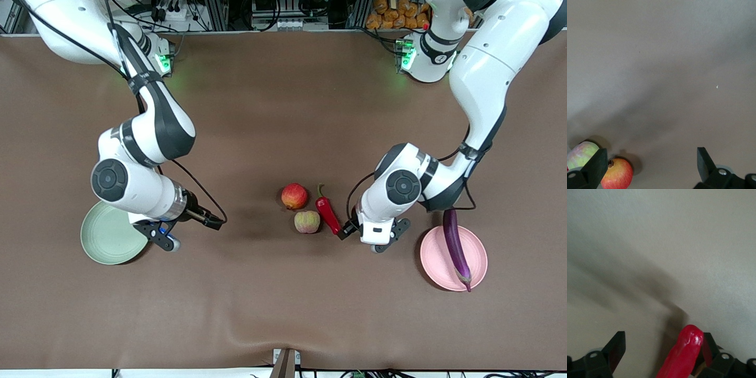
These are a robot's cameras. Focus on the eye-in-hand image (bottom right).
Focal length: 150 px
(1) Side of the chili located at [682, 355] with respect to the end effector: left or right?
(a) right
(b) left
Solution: a
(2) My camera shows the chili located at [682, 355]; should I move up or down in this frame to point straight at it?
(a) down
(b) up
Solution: a
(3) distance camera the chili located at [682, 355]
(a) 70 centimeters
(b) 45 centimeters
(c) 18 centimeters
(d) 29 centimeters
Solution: c
